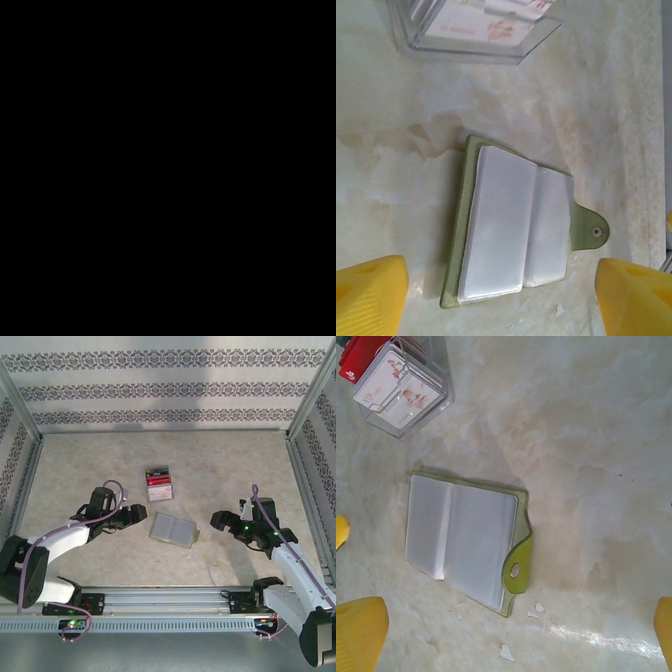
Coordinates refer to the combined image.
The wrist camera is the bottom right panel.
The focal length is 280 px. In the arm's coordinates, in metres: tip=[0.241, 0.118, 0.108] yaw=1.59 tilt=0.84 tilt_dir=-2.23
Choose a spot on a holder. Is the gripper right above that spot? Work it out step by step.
Holder: at (401, 385)
Spot straight below the gripper: (625, 568)
Error right in the picture ≈ -0.197 m
Error up in the picture ≈ 0.160 m
Picture right, in the arm's axes = (cos(yaw), sin(yaw)) = (cos(1.59), sin(1.59)) = (-0.019, 1.000)
Picture up, in the arm's axes = (-sin(yaw), cos(yaw)) = (-1.000, -0.019)
Move = error right · picture right + error up · picture up = -0.197 · (-0.019, 1.000) + 0.160 · (-1.000, -0.019) = (-0.156, -0.200) m
Target = tip + move = (0.241, 0.118) + (-0.156, -0.200) = (0.085, -0.082) m
Length of the move = √((-0.156)² + (-0.200)²) = 0.254 m
Lined up (within 0.02 m)? 0.254 ≥ 0.02, so no
